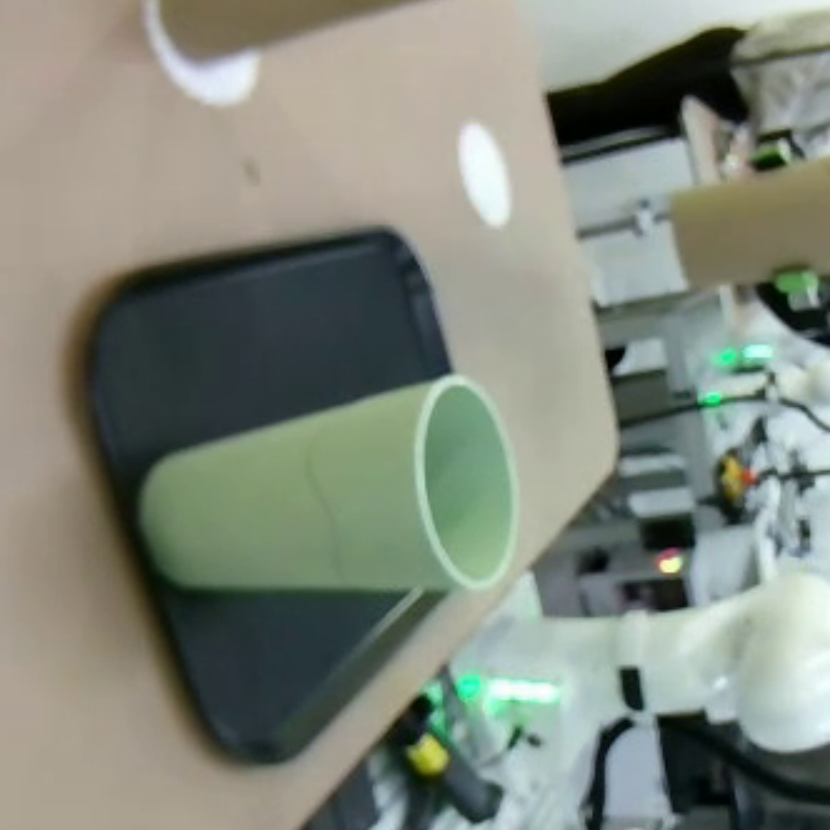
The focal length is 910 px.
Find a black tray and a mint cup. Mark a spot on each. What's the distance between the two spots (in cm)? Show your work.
Black tray: pixel (228, 343), depth ≈ 46.6 cm
Mint cup: pixel (378, 493), depth ≈ 33.2 cm
Gap in the image plane ≈ 13.5 cm
Depth gap = 46.6 − 33.2 = 13.4 cm
Straight-line distance = √(gap in the image plane² + depth gap²) = √(13.5² + 13.4²) = 19.0 cm
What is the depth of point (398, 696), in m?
0.592
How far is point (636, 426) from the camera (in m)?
2.320
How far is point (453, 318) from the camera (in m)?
0.720
